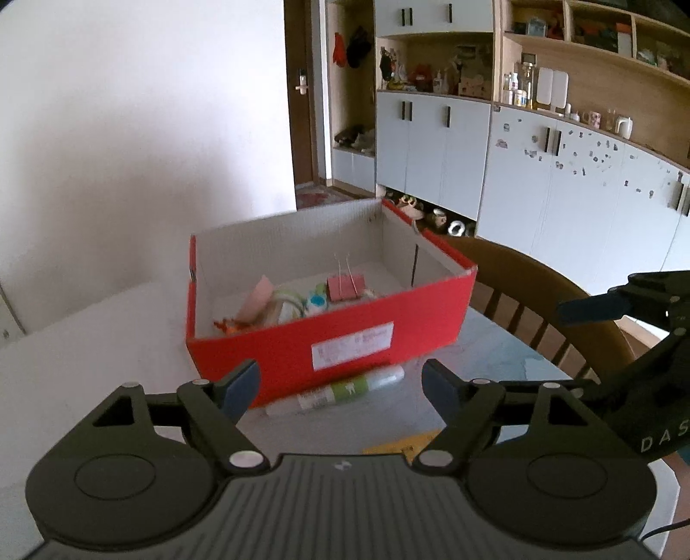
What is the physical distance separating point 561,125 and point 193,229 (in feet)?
5.785

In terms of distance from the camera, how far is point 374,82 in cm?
205.7

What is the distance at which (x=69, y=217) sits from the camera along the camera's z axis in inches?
29.81

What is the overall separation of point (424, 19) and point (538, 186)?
1.264 metres

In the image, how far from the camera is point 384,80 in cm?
204.0

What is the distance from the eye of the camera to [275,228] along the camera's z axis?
0.409 m

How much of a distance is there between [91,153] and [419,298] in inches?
41.39

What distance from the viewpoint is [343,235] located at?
452 millimetres

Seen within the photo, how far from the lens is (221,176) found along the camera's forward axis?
106.1cm

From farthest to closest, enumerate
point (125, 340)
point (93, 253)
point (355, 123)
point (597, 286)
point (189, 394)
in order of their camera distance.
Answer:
point (355, 123) → point (597, 286) → point (93, 253) → point (125, 340) → point (189, 394)

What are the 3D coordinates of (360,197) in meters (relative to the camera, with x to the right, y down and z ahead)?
(0.163, -0.751, 2.689)

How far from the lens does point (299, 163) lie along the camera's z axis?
9.331 feet

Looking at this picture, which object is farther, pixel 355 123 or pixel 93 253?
pixel 355 123

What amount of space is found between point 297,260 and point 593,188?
159.0 centimetres

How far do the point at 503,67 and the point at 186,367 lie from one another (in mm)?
1989

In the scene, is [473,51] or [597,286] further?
[473,51]

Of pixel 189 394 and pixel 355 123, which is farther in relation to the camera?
pixel 355 123

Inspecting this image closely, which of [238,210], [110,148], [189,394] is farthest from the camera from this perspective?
[238,210]

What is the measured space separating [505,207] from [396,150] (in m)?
0.920

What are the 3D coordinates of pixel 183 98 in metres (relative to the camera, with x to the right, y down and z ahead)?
(-0.515, -0.612, 0.834)

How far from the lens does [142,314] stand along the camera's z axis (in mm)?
406

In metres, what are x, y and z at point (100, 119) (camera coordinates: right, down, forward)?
(-0.745, -0.516, 0.686)

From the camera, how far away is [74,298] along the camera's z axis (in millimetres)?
870
